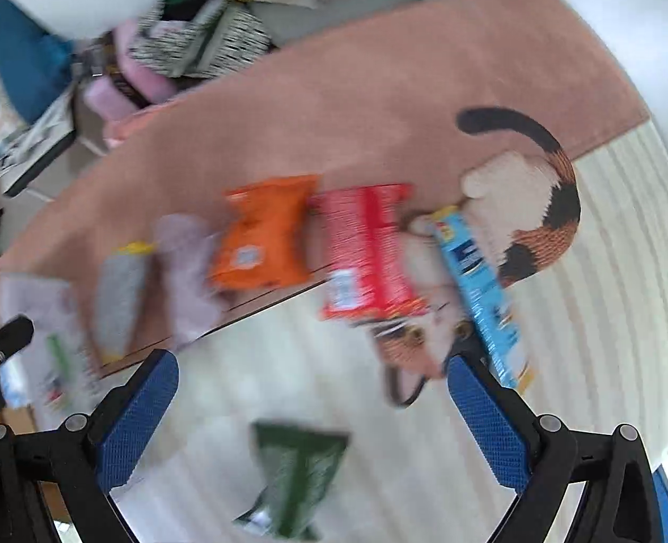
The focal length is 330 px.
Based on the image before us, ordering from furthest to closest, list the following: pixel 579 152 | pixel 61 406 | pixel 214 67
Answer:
pixel 214 67
pixel 579 152
pixel 61 406

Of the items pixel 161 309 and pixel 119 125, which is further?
pixel 119 125

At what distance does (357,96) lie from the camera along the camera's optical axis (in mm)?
283

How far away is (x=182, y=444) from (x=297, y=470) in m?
0.13

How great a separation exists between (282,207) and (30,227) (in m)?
0.39

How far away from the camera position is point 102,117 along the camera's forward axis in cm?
67.7

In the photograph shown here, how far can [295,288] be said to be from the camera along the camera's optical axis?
0.28m

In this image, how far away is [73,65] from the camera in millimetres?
581

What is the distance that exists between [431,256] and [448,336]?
7.0cm

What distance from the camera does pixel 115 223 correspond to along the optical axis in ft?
0.96

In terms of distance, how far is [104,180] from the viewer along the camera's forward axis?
0.30m

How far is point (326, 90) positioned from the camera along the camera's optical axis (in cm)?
28.6

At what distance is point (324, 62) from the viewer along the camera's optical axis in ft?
0.94

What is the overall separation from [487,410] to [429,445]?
8.41 inches

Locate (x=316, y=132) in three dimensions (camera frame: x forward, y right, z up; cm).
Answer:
(28.4, -1.5, 12.9)

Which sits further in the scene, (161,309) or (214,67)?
(214,67)

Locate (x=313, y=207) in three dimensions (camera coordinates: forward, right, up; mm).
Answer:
(274, -18, 55)

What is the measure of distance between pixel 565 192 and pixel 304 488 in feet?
1.20

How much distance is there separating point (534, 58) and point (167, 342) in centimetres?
51.8

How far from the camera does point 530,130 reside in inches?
10.62

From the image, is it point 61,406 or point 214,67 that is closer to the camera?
point 61,406

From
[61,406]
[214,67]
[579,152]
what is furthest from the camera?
[214,67]

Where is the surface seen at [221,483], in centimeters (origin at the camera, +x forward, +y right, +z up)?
(26.8, -11.0, -21.9)
